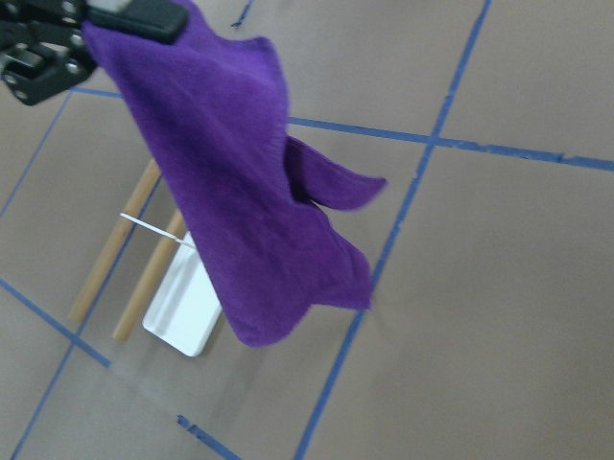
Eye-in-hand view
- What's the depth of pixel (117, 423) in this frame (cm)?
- 56.4 cm
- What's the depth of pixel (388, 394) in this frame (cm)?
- 41.9 cm
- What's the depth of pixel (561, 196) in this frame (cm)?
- 40.8 cm
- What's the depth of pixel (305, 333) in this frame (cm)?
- 48.3 cm
